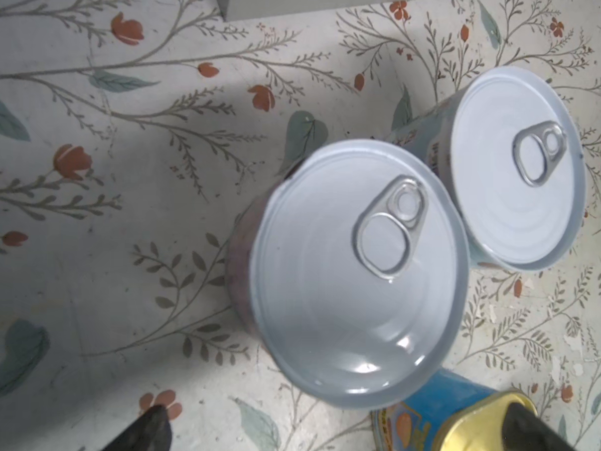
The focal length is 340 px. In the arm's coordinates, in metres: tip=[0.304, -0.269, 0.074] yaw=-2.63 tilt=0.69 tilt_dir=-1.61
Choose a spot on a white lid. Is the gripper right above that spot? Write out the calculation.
White lid: pixel (358, 334)
Going straight down, the gripper lands at: (277, 368)
Gap right in the picture ≈ 0.008 m
Gap up in the picture ≈ 0.023 m
Picture right, in the arm's axes = (cos(yaw), sin(yaw)) = (cos(-2.63), sin(-2.63)) = (-0.872, -0.490)
Picture up, in the arm's axes = (-sin(yaw), cos(yaw)) = (0.490, -0.872)
Move = gap right * picture right + gap up * picture up = 0.008 * (-0.872, -0.490) + 0.023 * (0.490, -0.872) = (0.004, -0.024) m
Target = tip + move = (0.304, -0.269) + (0.004, -0.024) = (0.308, -0.293) m
Length of the move = sqrt(0.004^2 + (-0.024)^2) = 0.024 m
Lined up (within 0.02 m)? 0.024 >= 0.02, so no
